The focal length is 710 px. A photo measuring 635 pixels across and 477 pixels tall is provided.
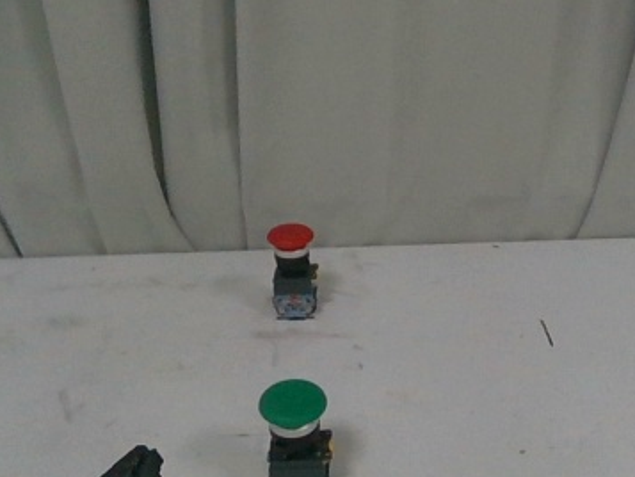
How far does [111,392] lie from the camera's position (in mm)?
534

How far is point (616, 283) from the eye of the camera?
0.63 m

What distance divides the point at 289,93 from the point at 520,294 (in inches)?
10.62

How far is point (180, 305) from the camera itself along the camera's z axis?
638 millimetres

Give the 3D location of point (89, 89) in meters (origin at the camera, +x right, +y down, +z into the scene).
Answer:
(-0.190, -0.124, 0.618)

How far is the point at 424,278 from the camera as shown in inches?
25.91

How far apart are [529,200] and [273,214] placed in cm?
24.9

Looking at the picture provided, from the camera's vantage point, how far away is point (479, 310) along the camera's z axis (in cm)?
60.5

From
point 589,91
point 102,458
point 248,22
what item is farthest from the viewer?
point 589,91

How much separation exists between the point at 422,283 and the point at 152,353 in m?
0.25

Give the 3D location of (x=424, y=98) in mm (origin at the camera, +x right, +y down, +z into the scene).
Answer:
(94, -121, 625)

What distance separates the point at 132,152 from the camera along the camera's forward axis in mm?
651

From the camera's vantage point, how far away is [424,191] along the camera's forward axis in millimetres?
679

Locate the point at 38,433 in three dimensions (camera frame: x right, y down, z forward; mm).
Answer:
(-195, 137, 499)

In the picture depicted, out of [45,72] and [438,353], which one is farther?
[45,72]

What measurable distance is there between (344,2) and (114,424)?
37.0 cm

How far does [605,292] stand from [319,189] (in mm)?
280

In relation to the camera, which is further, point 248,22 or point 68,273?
point 68,273

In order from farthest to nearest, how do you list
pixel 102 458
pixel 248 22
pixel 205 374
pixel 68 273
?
pixel 68 273, pixel 248 22, pixel 205 374, pixel 102 458

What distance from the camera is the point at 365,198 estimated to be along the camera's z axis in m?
0.68

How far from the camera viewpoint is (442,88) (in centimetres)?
62.0

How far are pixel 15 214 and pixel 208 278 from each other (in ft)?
0.65

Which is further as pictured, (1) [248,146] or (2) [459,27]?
(1) [248,146]
